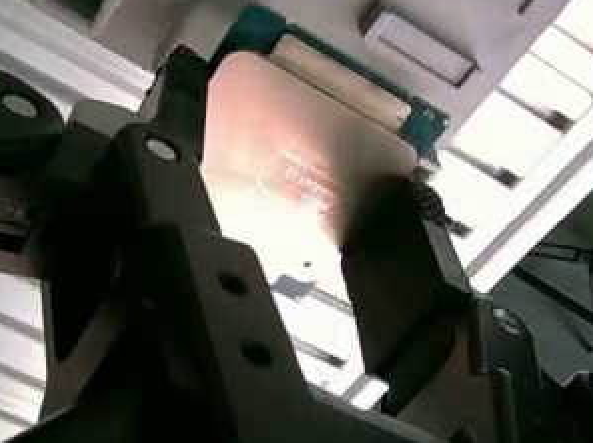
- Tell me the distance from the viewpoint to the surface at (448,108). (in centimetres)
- About 40 centimetres
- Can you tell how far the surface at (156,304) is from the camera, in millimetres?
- About 83 millimetres
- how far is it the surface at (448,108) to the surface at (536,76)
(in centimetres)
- About 5 centimetres
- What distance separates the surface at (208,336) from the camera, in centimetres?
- About 8 centimetres
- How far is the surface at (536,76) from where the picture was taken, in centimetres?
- About 40 centimetres
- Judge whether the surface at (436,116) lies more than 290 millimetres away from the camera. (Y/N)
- N
